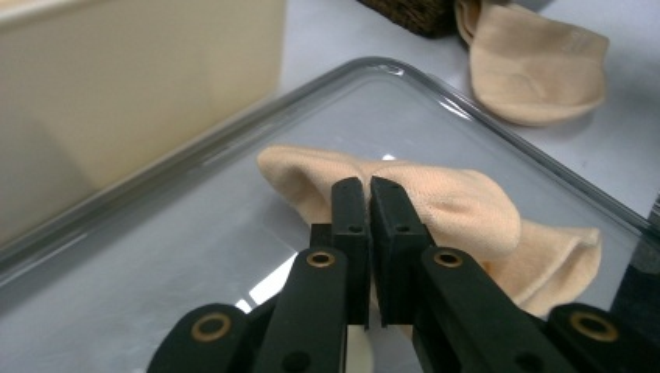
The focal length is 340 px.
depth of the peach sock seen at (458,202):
9 centimetres
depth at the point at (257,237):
14 centimetres
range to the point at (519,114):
18 centimetres
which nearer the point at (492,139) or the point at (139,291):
The point at (139,291)
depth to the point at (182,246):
13 centimetres
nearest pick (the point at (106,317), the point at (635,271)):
The point at (106,317)
